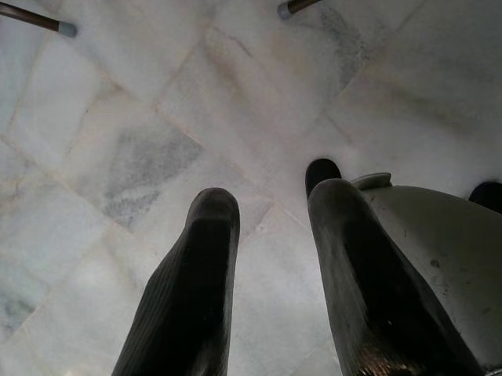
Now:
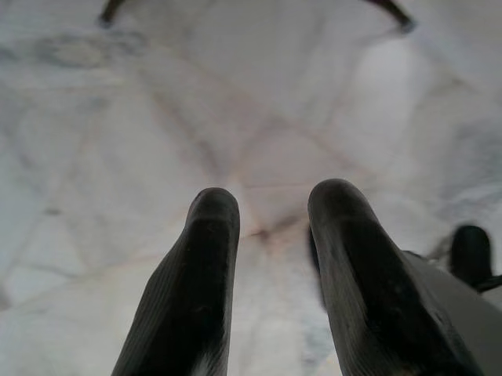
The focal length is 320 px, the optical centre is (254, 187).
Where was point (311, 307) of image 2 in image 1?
[320, 320]
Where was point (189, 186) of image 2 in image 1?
hidden
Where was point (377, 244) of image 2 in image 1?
on the gripper
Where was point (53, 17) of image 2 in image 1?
out of view
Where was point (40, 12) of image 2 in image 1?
out of view
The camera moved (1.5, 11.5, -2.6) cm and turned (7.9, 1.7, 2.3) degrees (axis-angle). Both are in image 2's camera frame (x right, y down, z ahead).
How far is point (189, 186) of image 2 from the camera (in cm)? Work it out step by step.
In image 1: hidden, so can't triangulate
Estimated depth ≈ 65.9 cm
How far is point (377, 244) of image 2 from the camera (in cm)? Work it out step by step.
In image 1: it moves with the camera, so can't triangulate
Estimated depth ≈ 6.9 cm
